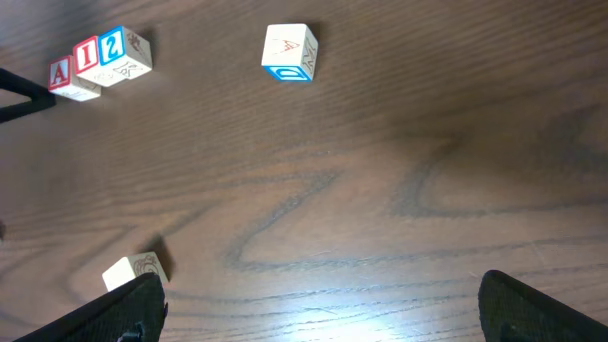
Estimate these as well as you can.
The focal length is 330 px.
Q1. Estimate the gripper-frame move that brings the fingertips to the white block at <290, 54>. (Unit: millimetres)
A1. left 19, up 56, forward 166

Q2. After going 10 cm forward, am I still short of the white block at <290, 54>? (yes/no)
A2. yes

